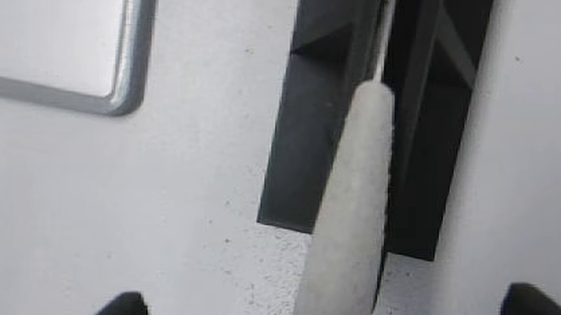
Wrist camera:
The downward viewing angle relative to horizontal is 82°.
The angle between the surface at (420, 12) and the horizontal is 22°.
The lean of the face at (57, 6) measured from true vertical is 89°.
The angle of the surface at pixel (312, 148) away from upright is 84°.
